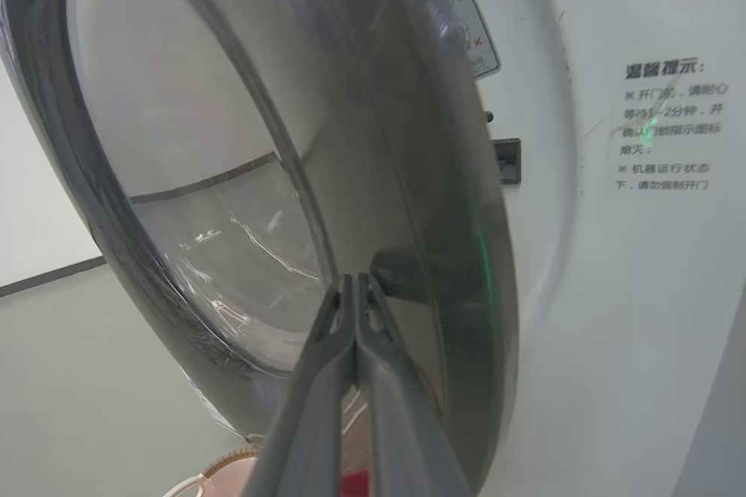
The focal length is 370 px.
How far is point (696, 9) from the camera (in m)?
0.103
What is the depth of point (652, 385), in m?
0.161
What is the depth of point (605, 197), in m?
0.139
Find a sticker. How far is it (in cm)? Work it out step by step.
Position in the image: (670, 109)
Endpoints: (663, 193), (677, 58)
Span in pixels = √((677 - 663)² + (193 - 58)²) = 136 px
Actual span ≈ 4.6 cm
Depth = focal length × actual span / span in pixels = 370 × 4.6 / 136 = 12.5 cm
